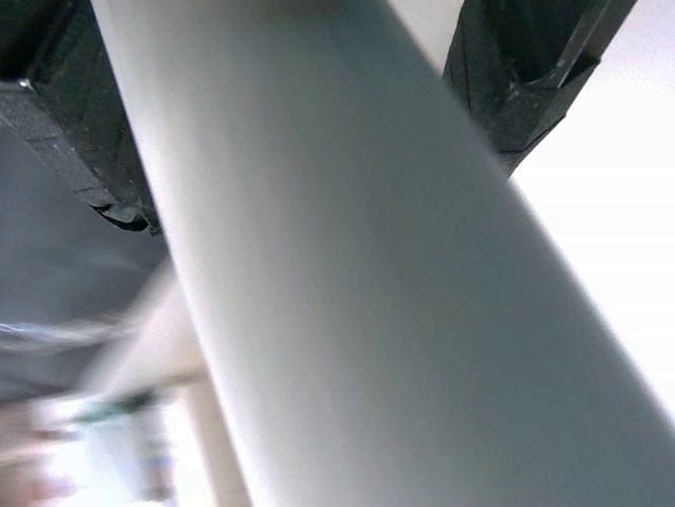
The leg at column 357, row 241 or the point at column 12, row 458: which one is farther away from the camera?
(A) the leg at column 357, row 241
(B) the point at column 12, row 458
B
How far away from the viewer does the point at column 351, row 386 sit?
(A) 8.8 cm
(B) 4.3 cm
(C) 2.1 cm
B
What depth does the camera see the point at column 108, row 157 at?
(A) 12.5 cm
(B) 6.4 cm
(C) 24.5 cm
B
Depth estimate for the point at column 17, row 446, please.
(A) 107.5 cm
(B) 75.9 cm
B
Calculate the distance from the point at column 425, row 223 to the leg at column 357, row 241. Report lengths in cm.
0.8 cm
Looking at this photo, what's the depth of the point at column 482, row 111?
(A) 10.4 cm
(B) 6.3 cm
B
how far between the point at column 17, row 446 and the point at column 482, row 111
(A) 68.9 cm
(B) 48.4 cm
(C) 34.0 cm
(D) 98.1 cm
D
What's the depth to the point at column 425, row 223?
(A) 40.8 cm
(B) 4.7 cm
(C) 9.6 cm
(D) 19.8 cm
B
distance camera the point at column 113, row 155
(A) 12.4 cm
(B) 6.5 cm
B
